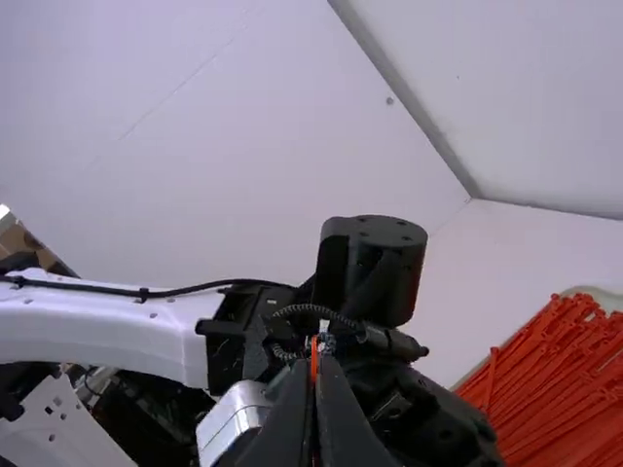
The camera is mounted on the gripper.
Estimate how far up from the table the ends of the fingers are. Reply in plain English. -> The drop is 33.2 cm.
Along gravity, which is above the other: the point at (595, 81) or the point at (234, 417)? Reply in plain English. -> It's the point at (234, 417).
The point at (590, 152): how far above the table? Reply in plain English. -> Its height is 10.3 cm.
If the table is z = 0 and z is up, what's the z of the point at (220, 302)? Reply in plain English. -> Its height is 32.5 cm.
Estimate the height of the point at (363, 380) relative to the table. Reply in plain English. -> Its height is 26.3 cm.
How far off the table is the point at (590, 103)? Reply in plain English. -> It's 17.7 cm up.
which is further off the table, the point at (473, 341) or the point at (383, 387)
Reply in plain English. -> It's the point at (383, 387).
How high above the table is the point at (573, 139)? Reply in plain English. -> Its height is 12.7 cm.
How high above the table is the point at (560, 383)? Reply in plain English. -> Its height is 0.0 cm.
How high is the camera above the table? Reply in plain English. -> The camera is at 37.9 cm.
